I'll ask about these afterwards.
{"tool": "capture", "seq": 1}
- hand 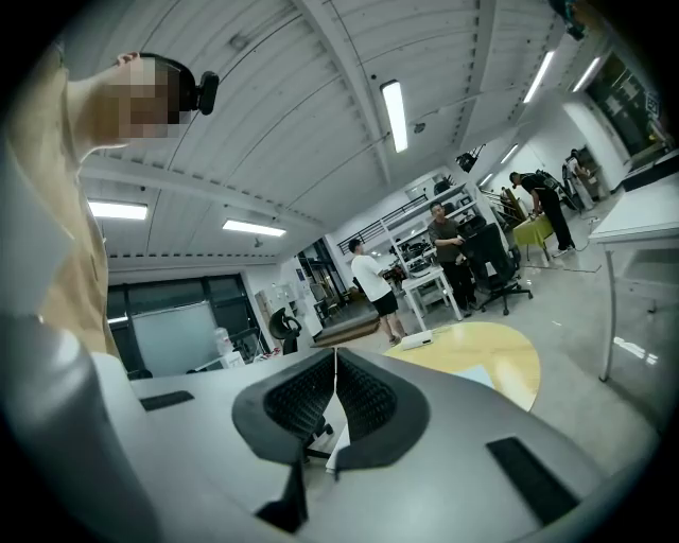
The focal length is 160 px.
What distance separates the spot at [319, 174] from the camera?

Roughly 2.58 m

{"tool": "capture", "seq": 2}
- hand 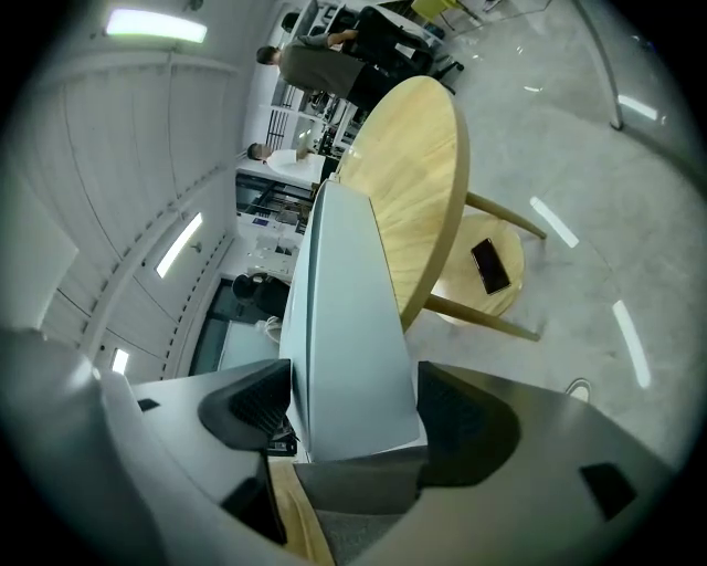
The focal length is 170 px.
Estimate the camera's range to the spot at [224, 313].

Roughly 3.42 m

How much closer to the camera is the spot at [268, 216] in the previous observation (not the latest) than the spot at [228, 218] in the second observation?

0.65 m

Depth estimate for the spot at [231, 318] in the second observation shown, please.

Roughly 3.43 m

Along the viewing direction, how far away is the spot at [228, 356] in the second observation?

Roughly 3.00 m

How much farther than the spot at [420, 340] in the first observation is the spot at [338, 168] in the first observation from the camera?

Roughly 1.99 m

